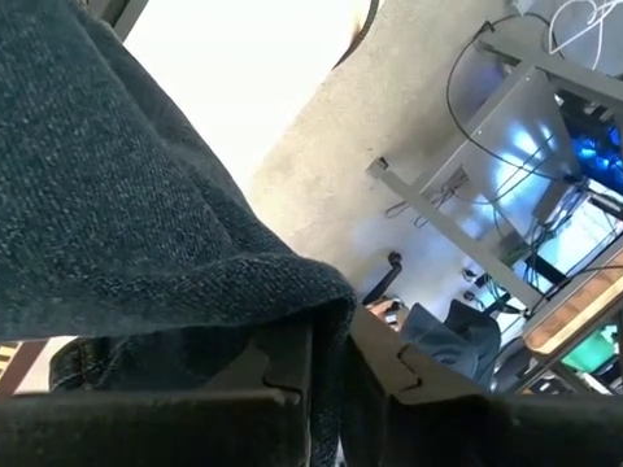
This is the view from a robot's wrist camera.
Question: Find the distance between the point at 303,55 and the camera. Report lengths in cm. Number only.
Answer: 24.5

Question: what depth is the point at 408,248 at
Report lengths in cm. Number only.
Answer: 216.7

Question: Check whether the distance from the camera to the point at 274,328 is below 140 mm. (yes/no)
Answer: yes

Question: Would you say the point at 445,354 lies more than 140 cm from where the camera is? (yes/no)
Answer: yes

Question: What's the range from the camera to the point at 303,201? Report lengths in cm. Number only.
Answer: 153.3

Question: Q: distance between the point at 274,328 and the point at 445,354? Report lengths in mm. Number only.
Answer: 1909

